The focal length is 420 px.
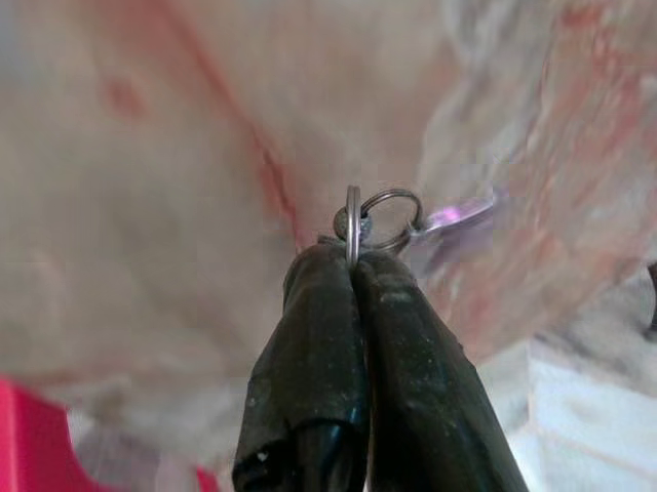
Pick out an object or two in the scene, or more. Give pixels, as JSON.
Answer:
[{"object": "metal key ring", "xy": [353, 221]}]

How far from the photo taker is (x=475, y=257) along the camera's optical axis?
272 millimetres

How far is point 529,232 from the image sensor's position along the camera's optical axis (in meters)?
0.284

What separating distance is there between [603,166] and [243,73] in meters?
0.254

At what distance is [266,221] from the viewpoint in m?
0.165

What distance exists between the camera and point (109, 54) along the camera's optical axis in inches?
4.05

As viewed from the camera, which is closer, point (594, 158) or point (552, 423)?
point (594, 158)

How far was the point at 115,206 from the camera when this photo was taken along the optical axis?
131 millimetres

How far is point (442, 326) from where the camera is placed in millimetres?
66

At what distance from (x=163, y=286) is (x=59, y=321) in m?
0.038

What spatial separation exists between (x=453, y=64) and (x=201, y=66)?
0.306ft

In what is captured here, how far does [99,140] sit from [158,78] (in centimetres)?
2.5

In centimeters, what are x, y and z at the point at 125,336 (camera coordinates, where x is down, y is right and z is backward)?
(4.0, -8.5, -17.6)

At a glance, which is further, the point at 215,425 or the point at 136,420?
the point at 215,425

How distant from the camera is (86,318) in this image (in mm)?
159

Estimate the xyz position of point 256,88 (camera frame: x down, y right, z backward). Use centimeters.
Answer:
(-4.7, -2.1, -12.6)

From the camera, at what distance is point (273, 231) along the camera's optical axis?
170 mm
